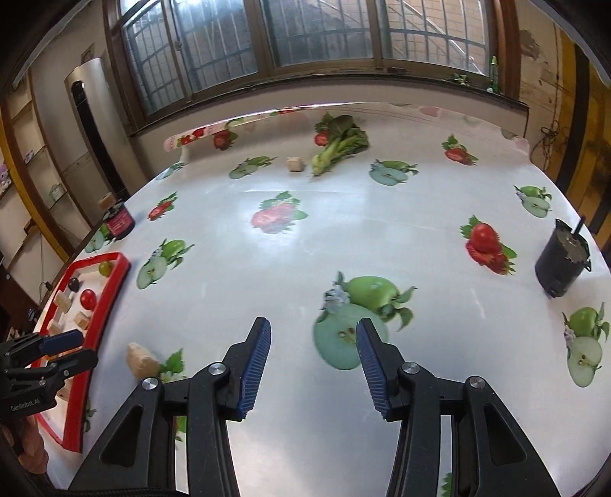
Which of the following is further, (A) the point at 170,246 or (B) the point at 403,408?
(A) the point at 170,246

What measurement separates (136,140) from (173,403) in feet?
7.708

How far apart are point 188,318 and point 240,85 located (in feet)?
4.825

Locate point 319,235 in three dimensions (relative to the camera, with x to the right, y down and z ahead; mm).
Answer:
(9, -31, 261)

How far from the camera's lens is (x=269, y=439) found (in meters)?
0.132

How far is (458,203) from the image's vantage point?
10.61 inches

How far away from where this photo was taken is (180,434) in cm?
13.3

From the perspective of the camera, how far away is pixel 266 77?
1.032 metres

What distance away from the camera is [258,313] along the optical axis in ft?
0.675

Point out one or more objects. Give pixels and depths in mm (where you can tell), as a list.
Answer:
- black cup (561, 264)
- beige chunk (296, 163): 365 mm
- leafy green vegetable (340, 143): 375 mm

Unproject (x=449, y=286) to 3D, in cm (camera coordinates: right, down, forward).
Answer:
(12.9, 2.2, 19.3)

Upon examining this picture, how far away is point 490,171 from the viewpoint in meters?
0.319

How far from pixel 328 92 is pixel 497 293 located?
3.877 ft

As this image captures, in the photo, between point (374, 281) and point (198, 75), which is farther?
point (198, 75)

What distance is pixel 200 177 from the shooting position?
441 mm

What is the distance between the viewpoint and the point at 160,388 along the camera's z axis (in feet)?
0.199

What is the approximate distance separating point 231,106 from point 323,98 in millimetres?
574

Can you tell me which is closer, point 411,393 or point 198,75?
point 411,393
